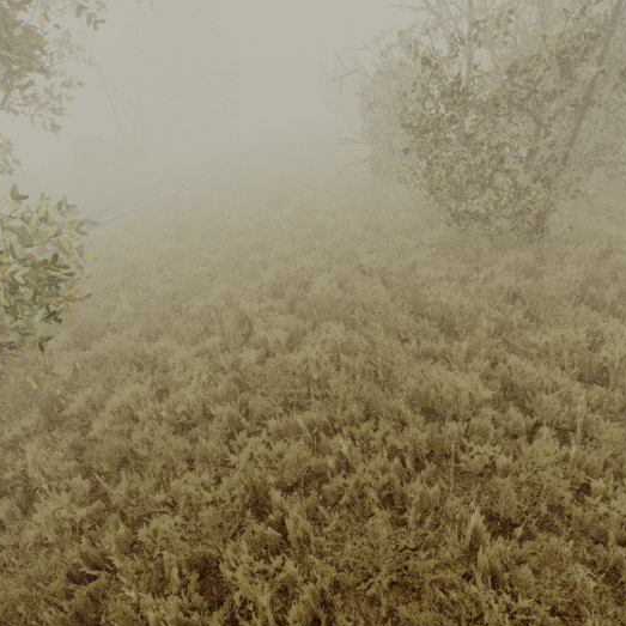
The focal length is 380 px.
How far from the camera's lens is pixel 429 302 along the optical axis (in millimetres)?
6080

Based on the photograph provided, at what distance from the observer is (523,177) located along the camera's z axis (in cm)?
651

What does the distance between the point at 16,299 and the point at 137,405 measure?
76.5 inches

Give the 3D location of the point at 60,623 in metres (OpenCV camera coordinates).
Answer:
(-2.00, 2.44, 2.98)

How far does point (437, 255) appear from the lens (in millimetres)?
8367

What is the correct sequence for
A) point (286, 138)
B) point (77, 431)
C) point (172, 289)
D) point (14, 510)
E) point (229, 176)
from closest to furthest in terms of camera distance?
point (14, 510), point (77, 431), point (172, 289), point (229, 176), point (286, 138)

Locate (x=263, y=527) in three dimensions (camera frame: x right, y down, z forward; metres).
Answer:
(-0.46, 1.95, 3.51)

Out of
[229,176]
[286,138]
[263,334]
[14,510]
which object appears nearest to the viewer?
[14,510]

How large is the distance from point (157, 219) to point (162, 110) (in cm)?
2929

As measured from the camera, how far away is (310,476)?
4.15 m

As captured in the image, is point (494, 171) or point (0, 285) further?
point (494, 171)

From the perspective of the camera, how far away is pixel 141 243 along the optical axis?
12431 mm

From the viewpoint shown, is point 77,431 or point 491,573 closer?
point 491,573

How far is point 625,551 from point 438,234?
6.65m

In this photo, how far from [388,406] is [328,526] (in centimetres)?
144

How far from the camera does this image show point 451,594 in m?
3.08

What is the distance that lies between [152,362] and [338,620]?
488 cm

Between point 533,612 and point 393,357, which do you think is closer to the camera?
point 533,612

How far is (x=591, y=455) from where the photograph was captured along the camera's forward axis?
3606mm

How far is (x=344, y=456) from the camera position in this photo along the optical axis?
428cm

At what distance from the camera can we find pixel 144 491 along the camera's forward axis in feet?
13.1
